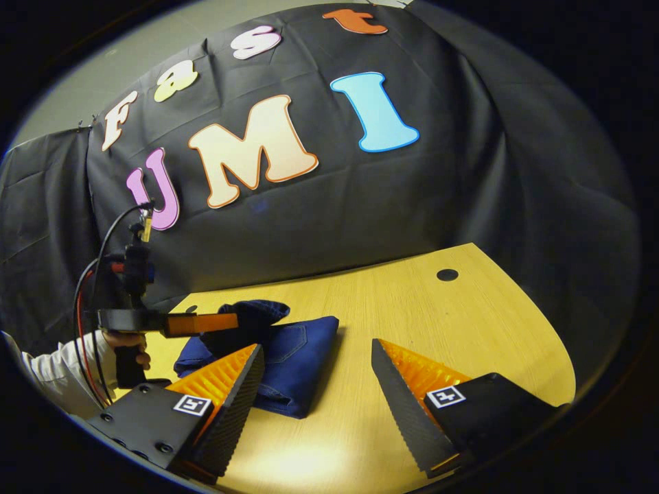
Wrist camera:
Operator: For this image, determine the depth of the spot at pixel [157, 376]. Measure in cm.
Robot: ~33.4 cm
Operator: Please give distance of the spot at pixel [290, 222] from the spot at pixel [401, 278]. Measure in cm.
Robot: ~35.6 cm
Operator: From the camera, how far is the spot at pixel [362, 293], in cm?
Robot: ~54.0 cm
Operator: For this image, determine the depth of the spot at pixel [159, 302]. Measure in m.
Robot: ~0.815 m
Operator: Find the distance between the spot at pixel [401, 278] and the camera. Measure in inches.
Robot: ~21.9 in
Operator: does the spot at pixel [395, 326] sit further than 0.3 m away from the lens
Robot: Yes
